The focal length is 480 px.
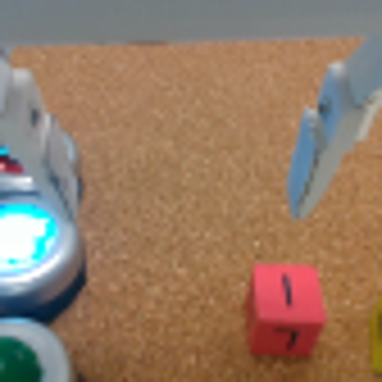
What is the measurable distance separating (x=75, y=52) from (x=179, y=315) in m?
0.30

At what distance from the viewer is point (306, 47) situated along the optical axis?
1.609 ft

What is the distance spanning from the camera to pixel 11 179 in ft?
0.94

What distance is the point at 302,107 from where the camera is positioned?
417 millimetres

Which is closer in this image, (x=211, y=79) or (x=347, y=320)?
(x=347, y=320)

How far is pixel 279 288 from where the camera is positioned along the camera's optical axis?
241 mm

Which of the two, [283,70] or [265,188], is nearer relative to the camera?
[265,188]

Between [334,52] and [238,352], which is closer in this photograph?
[238,352]

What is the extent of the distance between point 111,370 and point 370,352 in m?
0.14

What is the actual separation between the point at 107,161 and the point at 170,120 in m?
0.07

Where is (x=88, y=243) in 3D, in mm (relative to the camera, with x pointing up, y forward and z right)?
(-33, 303, -68)

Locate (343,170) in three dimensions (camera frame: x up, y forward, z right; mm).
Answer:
(16, 365, 112)

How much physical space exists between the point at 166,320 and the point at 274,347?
0.06 m

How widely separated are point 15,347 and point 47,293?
3.5cm

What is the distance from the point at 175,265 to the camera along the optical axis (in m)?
0.30

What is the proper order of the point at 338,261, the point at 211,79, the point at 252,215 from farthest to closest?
the point at 211,79 > the point at 252,215 > the point at 338,261

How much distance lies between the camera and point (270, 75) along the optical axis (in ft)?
1.48

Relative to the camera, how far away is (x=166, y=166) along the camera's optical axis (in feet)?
1.17

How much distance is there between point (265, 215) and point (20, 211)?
0.16 m

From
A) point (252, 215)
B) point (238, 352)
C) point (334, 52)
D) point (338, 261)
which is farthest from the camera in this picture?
point (334, 52)

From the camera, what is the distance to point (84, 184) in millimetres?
327

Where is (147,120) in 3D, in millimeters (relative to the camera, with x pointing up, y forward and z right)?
(59, 394, -39)

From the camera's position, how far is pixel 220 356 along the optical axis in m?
0.26
